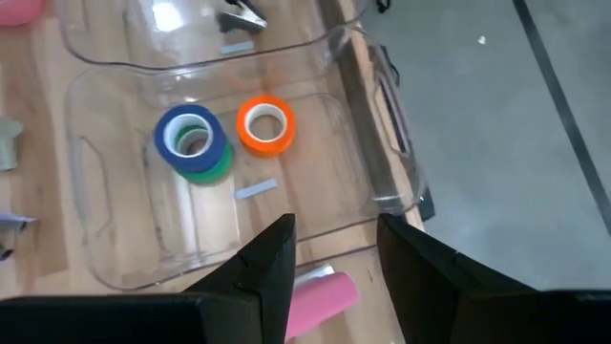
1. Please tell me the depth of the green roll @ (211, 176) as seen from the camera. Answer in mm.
It's about 318 millimeters away.
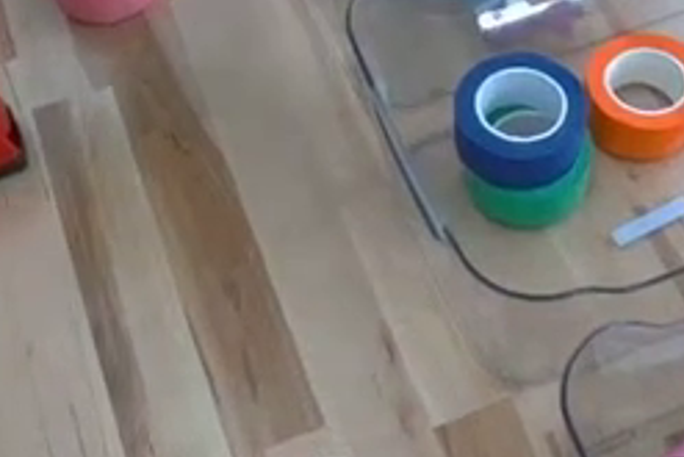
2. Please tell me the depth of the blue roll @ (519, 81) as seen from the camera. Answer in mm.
It's about 423 millimeters away.
